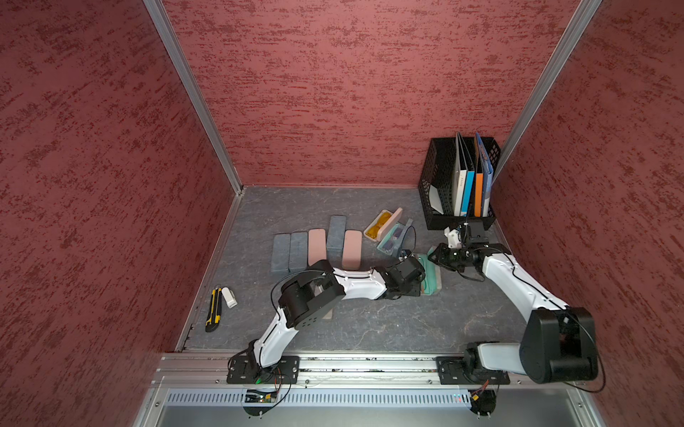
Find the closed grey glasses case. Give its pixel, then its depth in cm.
(281, 242), 99.9 cm
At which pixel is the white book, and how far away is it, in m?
(459, 180), 0.897 m
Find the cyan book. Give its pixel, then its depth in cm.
(467, 200), 96.2 cm
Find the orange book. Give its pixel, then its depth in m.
(478, 179), 0.894 m
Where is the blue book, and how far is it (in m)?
(487, 178), 0.867 m
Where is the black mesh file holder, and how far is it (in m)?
(435, 187), 1.219 m
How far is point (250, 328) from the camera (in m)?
0.827
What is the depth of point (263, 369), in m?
0.628
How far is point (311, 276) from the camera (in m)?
0.541
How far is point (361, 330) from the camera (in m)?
0.833
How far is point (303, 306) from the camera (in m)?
0.511
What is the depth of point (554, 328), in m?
0.421
